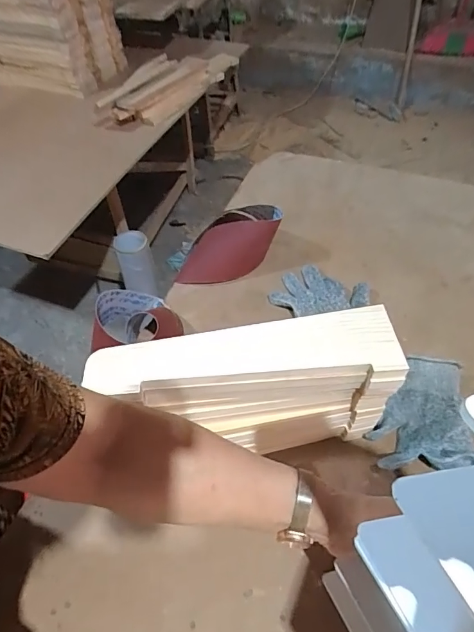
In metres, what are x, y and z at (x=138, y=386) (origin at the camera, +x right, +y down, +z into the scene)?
(-0.090, 0.064, 0.381)

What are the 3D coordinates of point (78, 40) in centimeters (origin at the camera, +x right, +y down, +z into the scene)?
(-48.9, -85.1, 129.0)

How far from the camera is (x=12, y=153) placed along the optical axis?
1.341 metres

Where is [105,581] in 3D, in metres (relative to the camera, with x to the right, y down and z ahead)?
(-0.133, 0.269, 0.424)

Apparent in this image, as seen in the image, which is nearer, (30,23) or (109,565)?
(109,565)

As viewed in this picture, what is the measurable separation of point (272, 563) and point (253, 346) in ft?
0.742

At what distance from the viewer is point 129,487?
1.054ft

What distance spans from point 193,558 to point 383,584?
23.5 cm

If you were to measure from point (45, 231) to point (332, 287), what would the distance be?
3.298ft

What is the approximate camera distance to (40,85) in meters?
1.351

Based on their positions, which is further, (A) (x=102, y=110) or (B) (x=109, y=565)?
(A) (x=102, y=110)

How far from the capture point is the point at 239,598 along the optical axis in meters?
0.415

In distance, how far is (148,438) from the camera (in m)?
0.321

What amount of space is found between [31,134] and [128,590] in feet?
4.542

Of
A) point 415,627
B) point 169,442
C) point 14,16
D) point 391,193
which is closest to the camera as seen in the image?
point 415,627

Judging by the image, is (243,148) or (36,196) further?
(243,148)

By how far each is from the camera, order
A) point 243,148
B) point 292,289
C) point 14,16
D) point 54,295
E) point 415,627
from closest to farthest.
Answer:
point 415,627, point 292,289, point 14,16, point 54,295, point 243,148

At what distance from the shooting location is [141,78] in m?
1.323

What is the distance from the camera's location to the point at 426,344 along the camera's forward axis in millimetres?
628

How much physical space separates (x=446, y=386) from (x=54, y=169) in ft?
4.256

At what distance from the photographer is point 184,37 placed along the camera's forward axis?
5.776ft

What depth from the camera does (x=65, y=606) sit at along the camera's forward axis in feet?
1.348

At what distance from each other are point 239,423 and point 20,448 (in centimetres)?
24.3
